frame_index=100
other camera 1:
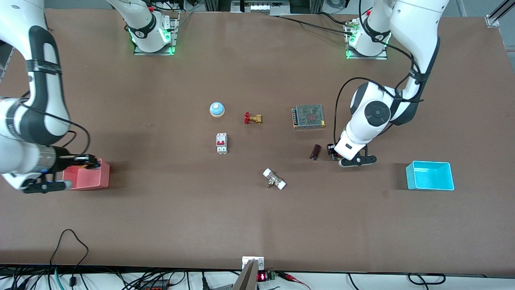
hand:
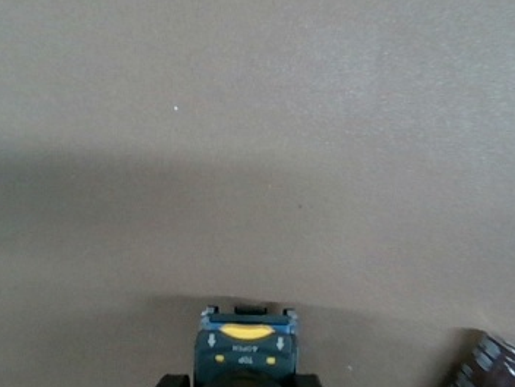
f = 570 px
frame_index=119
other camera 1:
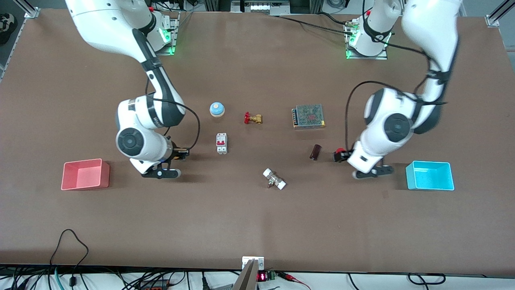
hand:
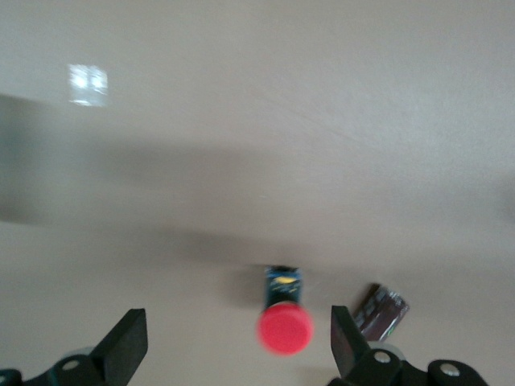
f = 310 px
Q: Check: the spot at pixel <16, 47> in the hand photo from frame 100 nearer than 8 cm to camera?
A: no
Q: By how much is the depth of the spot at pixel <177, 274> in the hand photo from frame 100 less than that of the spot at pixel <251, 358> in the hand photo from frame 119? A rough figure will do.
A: 10 cm
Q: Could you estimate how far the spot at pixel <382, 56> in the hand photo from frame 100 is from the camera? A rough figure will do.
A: around 19 cm
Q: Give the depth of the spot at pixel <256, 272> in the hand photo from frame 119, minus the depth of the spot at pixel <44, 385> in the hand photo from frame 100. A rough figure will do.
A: 8 cm
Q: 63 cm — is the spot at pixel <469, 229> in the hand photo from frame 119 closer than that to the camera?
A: yes
